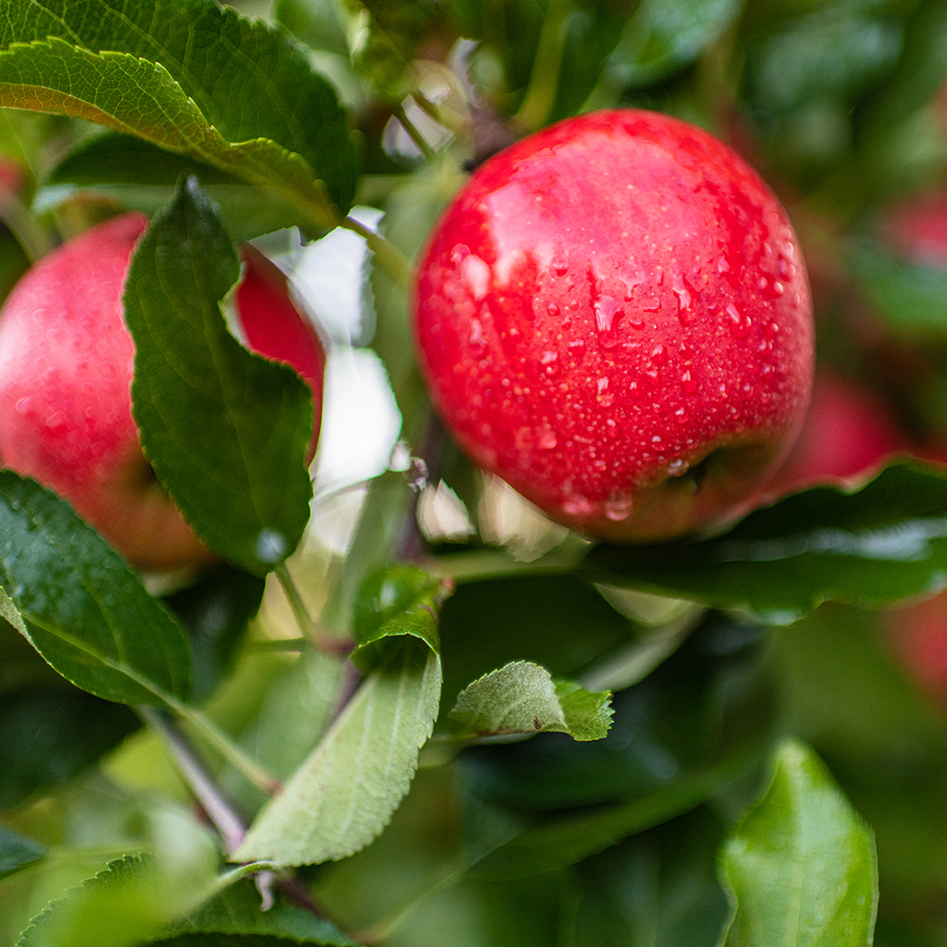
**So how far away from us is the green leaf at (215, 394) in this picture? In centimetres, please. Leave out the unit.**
23

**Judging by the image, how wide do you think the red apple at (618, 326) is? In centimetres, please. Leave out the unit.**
7

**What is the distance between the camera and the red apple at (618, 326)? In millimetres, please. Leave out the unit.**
230

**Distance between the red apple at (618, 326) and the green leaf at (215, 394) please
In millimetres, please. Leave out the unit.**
67

